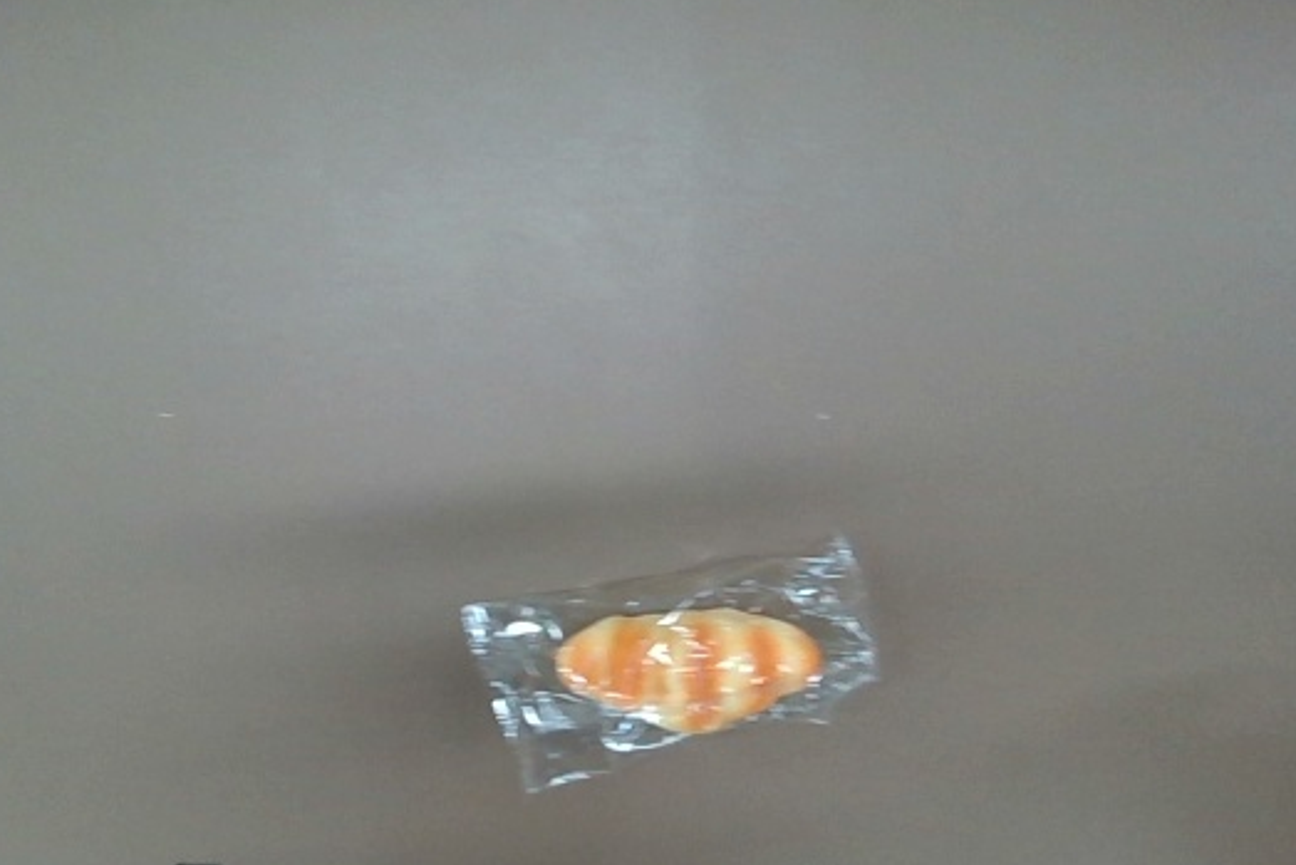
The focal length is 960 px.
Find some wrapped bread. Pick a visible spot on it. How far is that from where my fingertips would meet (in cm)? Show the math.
Where the fingertips would meet: at (498, 837), depth: about 16.3 cm
Wrapped bread: at (680, 665), depth: about 47.1 cm
Ahead = object depth - fingertip depth = 47.1 - 16.3 = 30.8 cm
Right of the fingertips: about 6.6 cm
Down from the fingertips: about 1.4 cm
Straight-line distance = sqrt(ahead^2 + right^2 + down^2) = sqrt(30.8^2 + 6.6^2 + 1.4^2) = 31.5 cm
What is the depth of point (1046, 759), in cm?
52.3
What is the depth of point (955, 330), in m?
0.478
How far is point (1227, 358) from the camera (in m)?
0.483
